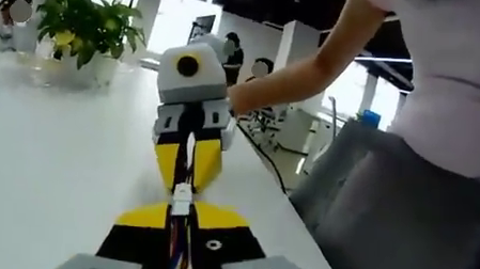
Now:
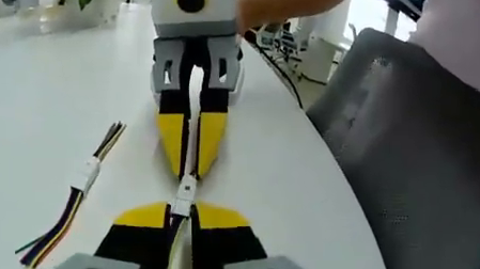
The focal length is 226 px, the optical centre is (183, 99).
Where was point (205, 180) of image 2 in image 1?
hidden
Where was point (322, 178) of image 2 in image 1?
[301, 258]
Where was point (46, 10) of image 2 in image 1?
[43, 60]
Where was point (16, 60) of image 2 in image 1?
[12, 112]
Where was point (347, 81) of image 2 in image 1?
[327, 170]
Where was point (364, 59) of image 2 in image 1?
[344, 150]
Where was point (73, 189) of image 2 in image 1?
out of view
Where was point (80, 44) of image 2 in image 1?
[75, 107]
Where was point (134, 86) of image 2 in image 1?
[132, 168]
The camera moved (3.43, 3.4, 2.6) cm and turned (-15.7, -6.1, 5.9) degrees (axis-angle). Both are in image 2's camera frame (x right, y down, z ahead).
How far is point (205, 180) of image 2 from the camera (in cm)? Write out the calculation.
In image 1: hidden, so can't triangulate
Depth ≈ 17.0 cm
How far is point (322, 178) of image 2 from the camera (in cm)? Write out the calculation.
In image 1: (301, 258)
Lens distortion: too large to triangulate
Depth ≈ 18.1 cm
